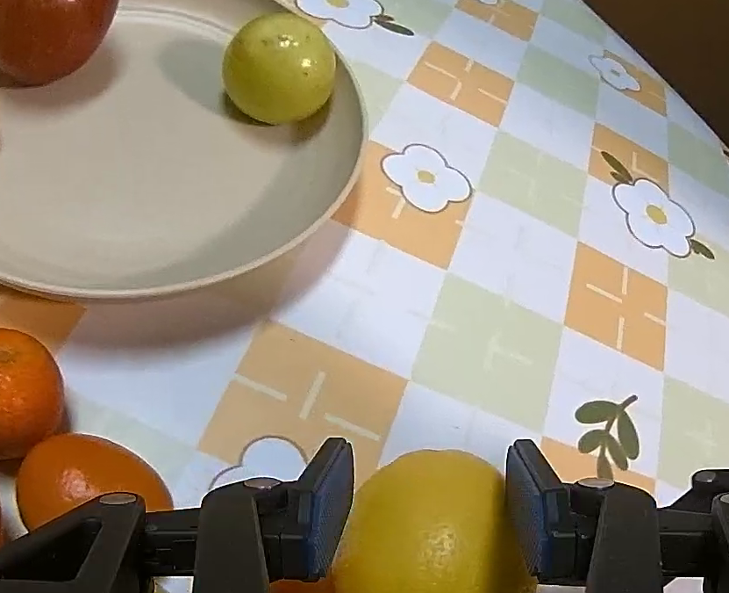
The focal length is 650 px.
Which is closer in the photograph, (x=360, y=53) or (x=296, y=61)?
(x=296, y=61)

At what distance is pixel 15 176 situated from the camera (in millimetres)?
224

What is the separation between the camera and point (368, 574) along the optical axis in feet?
0.47

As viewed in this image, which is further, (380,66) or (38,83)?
(380,66)

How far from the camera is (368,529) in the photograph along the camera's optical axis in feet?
0.48

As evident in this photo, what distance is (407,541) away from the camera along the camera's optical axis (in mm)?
141

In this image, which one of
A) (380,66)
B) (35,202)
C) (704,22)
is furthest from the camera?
(704,22)

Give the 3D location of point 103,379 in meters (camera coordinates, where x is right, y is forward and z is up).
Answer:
(-0.085, 0.199, -0.026)

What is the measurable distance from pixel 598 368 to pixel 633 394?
0.065ft

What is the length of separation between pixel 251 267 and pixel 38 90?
139 mm

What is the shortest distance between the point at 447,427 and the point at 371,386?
1.21 inches

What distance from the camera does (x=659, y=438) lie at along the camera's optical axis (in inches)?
9.98

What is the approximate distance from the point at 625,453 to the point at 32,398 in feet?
0.71

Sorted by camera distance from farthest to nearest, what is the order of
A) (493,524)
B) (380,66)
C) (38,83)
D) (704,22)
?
(704,22), (380,66), (38,83), (493,524)

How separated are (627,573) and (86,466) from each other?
0.429 ft

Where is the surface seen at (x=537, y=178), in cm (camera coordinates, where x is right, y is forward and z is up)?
(8.7, 32.3, 6.0)

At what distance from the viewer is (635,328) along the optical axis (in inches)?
11.25

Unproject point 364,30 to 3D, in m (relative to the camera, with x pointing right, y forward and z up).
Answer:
(-0.002, 0.352, 0.151)

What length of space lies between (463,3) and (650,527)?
401 mm

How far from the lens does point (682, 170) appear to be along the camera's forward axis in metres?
0.38

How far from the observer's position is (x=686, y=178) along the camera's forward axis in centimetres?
37.6

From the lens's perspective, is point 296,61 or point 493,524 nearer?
point 493,524

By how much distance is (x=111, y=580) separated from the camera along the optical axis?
0.07 m
